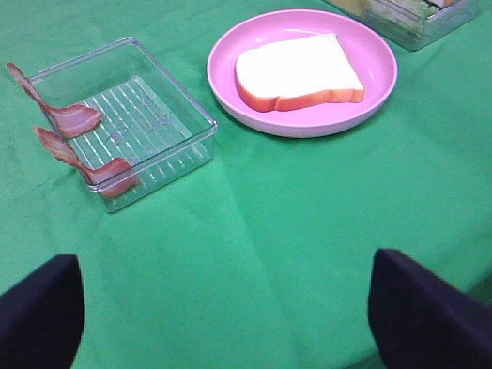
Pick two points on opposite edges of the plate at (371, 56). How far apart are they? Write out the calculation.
True span ~ 20.6 cm
Edge pixels: (207, 73), (396, 73)
Span in pixels = 396 - 207 = 189 px
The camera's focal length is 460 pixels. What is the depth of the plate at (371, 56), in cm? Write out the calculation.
Depth = focal length * true span / span in pixels = 460 * 20.6 / 189 = 50.1 cm
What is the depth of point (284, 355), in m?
0.350
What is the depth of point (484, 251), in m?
0.404
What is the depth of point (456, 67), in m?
0.549
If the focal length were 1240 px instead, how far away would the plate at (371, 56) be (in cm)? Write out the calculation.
Depth = focal length * true span / span in pixels = 1240 * 20.6 / 189 = 135.2 cm
